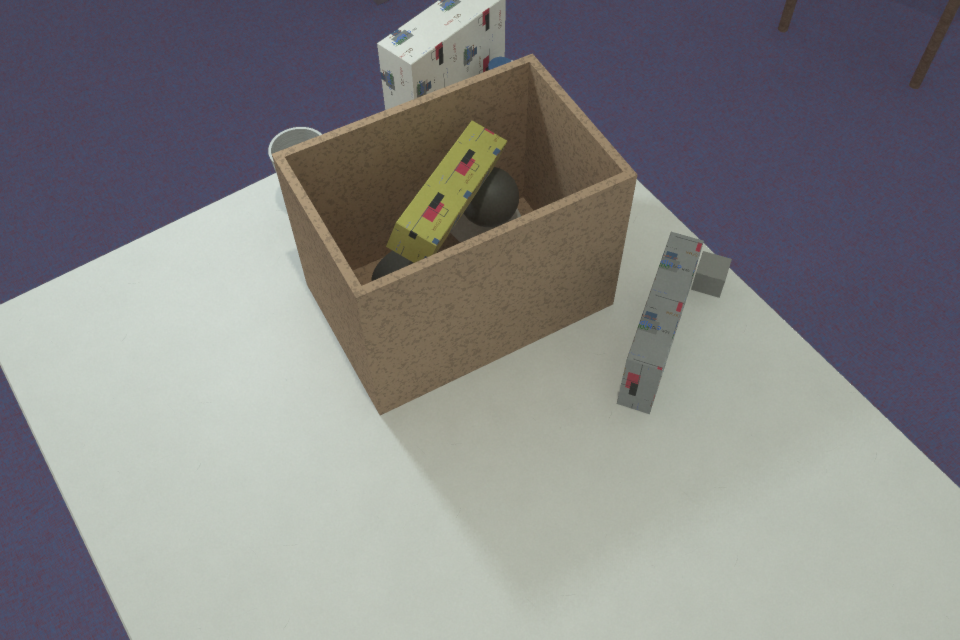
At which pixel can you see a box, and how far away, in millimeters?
(659, 323), 984 millimeters

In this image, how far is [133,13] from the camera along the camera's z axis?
8.868 ft

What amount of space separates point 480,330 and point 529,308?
0.060 metres

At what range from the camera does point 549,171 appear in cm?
109.2

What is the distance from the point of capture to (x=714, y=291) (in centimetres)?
110.8

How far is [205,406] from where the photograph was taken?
1.040m

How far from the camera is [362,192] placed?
3.421 ft

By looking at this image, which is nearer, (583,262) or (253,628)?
(253,628)

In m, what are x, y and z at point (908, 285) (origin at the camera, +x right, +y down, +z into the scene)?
(0.963, -0.078, 2.153)

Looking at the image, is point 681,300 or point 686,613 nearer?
point 686,613

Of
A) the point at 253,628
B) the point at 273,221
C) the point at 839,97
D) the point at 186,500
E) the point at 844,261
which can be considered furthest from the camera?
the point at 839,97

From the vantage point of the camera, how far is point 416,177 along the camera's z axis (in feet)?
3.507

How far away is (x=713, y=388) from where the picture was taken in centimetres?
104.7

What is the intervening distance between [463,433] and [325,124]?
160.6 centimetres

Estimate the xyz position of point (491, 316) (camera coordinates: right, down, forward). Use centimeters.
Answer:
(1.2, -0.4, 99.2)

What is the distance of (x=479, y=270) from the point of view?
91.6 centimetres

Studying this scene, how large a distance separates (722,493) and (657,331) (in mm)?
178

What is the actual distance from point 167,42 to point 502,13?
176.7 cm
